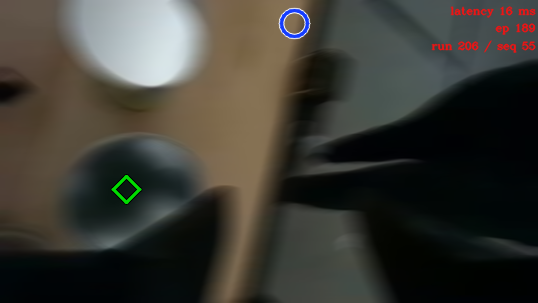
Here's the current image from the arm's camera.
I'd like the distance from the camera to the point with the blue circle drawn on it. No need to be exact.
12 inches
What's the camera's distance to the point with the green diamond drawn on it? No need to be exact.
5 inches
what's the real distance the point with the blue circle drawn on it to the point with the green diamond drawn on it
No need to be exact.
10 inches
